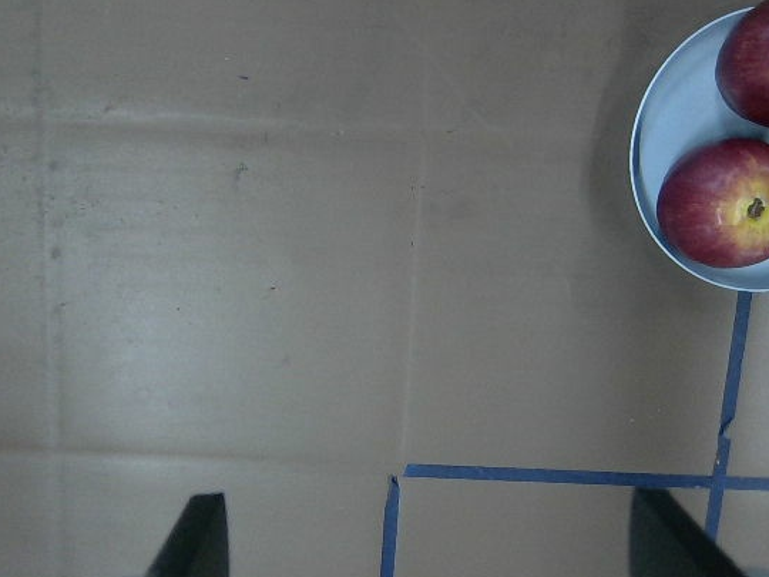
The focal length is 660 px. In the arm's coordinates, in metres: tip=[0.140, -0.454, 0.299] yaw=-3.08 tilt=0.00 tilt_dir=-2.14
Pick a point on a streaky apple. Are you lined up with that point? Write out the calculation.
Streaky apple: at (732, 197)
Where the gripper would land: (394, 311)
Error right in the image ≈ 0.196 m
Error up in the image ≈ 0.076 m
Image right, in the arm's axes = (cos(yaw), sin(yaw)) = (cos(-3.08), sin(-3.08)) = (-0.998, -0.062)
Image up, in the arm's axes = (-sin(yaw), cos(yaw)) = (0.062, -0.998)
Move = error right * image right + error up * image up = 0.196 * (-0.998, -0.062) + 0.076 * (0.062, -0.998) = (-0.191, -0.088) m
Goal = tip + move = (0.140, -0.454) + (-0.191, -0.088) = (-0.051, -0.542) m
Length of the move = sqrt((-0.191)^2 + (-0.088)^2) = 0.210 m
Lined up (within 0.02 m)? 0.210 >= 0.02, so no
